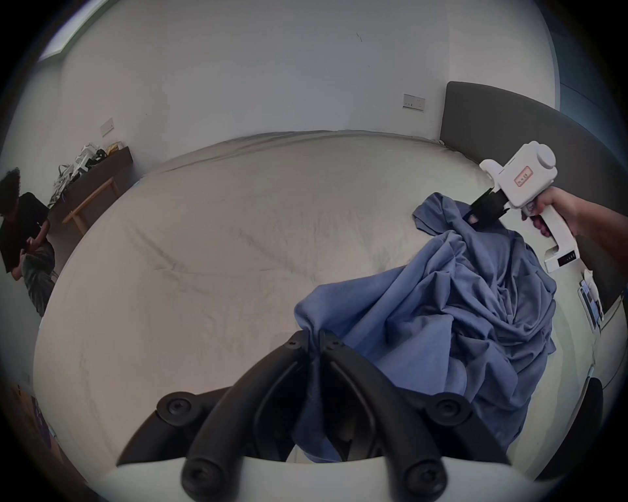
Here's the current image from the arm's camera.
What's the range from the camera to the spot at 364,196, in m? 0.368m
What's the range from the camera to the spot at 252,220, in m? 0.320m
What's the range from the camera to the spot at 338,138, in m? 0.794m
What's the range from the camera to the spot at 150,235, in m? 0.312m
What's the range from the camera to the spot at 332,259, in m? 0.249m
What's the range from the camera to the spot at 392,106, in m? 0.876m
